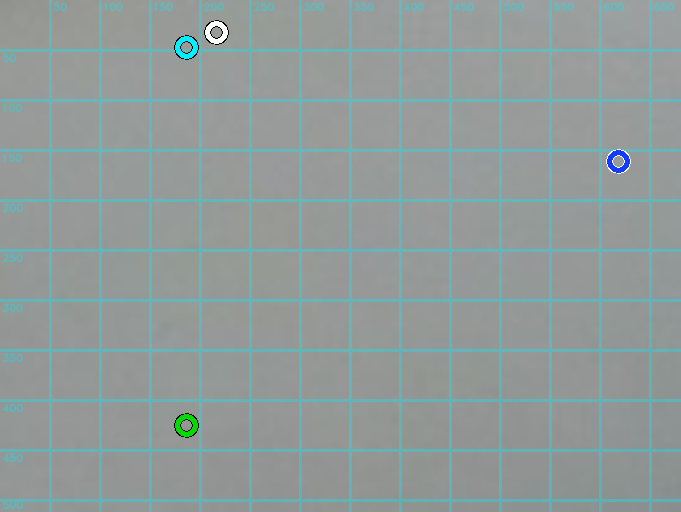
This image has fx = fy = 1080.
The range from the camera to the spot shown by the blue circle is 11 in.
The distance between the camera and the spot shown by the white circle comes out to 14 in.
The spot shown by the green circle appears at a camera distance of 9 in.
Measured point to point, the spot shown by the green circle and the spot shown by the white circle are 7 in apart.
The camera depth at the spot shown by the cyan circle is 14 in.
